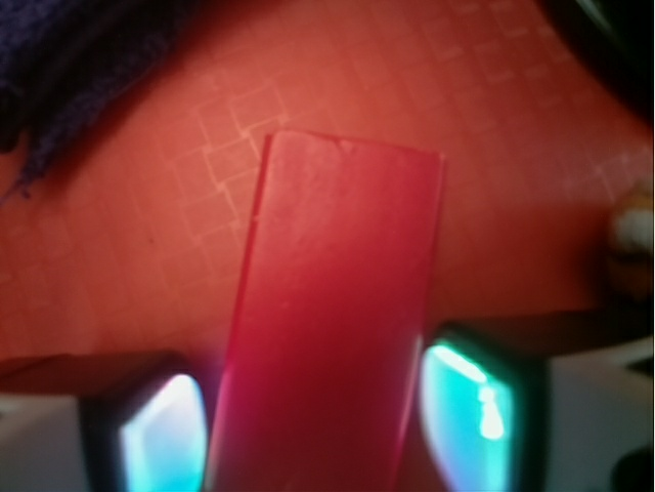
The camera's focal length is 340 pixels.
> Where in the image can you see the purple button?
Can't see any purple button
> Locate the red block and estimate the distance from the camera (cm).
(329, 317), 5.1 centimeters
> So how far away from us is the spot at pixel (195, 148) in this picture? In cm, please.
~6.8 centimeters
> How far from the camera would you say the spot at pixel (146, 245) is? In cm, please.
~6.8 centimeters
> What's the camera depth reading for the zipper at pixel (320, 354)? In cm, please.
Not in the image
